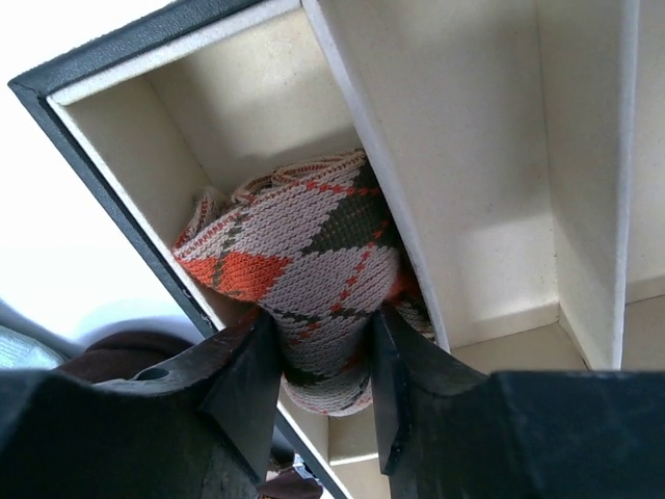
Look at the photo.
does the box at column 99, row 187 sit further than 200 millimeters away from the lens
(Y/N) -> N
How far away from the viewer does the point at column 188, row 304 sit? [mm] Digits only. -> 121
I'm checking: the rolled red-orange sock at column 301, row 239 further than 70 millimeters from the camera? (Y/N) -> Y
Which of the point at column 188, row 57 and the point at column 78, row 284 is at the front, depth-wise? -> point at column 188, row 57
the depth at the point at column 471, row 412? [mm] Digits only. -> 41
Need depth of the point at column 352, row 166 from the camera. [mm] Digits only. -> 113
